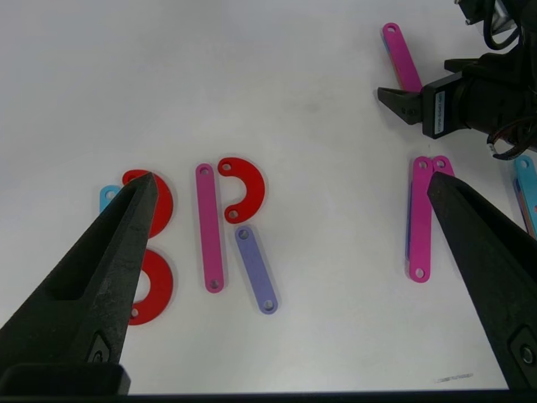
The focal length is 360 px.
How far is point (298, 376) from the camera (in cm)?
32.8
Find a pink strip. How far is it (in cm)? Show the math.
Location: (206, 171)
Edges: (204, 163), (215, 293)
Size in pixels = √((215 - 204)² + (293 - 163)²) = 130 px
True size ≈ 13.0 cm
Distance = focal length · true size / size in pixels = 360 · 13.0 / 130 = 36.0 cm
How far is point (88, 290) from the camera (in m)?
0.077
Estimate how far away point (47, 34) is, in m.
0.415
